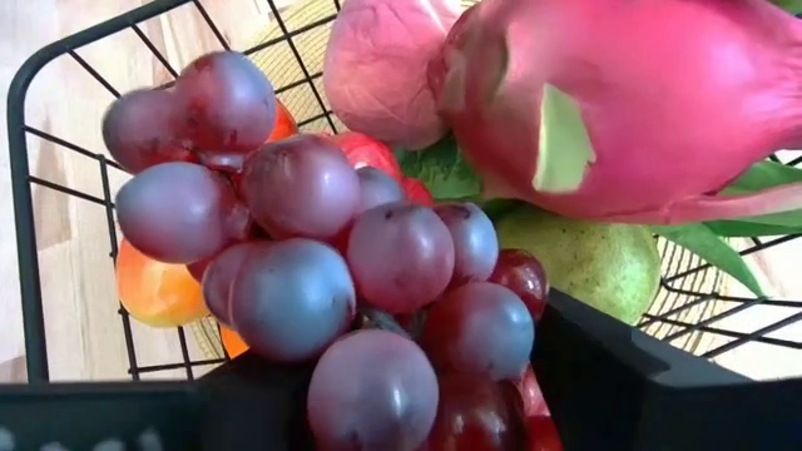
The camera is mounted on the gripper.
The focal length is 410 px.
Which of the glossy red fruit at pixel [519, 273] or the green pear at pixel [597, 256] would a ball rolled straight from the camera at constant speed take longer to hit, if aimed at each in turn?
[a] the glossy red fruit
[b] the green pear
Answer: b
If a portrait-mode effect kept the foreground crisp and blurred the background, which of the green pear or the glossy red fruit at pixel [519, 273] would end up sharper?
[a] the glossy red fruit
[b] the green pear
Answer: a
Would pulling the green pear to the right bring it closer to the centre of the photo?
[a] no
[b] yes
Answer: a
